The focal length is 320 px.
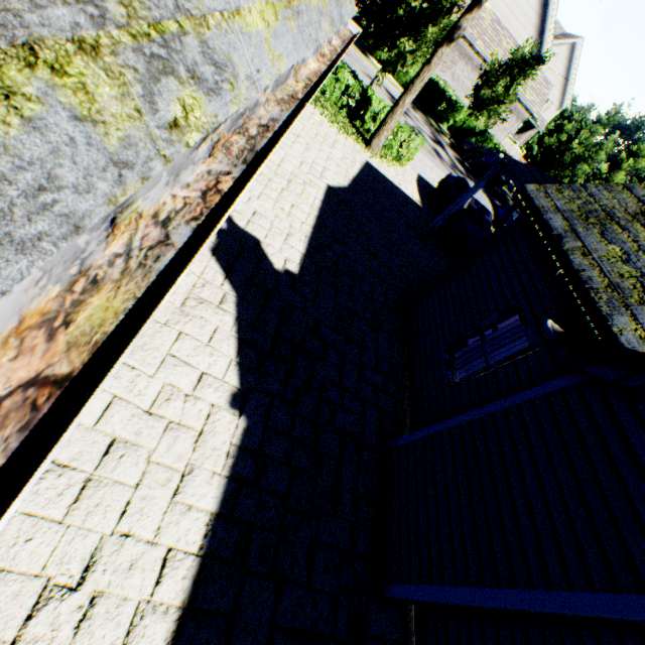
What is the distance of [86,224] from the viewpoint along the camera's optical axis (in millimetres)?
681

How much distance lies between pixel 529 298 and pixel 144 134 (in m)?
5.88

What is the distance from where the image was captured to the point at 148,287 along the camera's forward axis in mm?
924

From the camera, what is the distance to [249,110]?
1.76 metres

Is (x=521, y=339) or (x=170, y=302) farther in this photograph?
(x=521, y=339)

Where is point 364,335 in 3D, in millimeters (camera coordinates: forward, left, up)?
(6766, -877, -264)

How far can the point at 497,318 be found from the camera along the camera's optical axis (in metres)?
5.64

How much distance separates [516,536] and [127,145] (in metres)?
4.31

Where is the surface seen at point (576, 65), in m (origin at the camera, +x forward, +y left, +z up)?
(38.50, -30.38, 30.74)

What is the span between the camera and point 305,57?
2.83 m

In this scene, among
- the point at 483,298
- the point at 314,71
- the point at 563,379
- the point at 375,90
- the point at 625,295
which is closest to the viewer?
the point at 314,71

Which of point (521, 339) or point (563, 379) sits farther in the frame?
point (521, 339)

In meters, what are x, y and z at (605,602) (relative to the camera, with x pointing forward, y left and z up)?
(2.51, -2.20, -2.18)

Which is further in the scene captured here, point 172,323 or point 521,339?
point 521,339

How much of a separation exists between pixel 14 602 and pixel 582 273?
6958 millimetres

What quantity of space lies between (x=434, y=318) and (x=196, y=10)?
22.1 ft

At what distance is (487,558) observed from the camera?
3.36 m

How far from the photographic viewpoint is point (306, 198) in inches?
327

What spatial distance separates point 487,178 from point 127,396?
10809 mm

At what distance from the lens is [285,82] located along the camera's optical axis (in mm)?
2340

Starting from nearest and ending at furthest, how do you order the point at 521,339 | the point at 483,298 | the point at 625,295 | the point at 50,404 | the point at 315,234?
the point at 50,404 → the point at 625,295 → the point at 521,339 → the point at 483,298 → the point at 315,234

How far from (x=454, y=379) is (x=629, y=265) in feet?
9.73

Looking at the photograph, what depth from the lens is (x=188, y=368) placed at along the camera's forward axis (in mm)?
4258
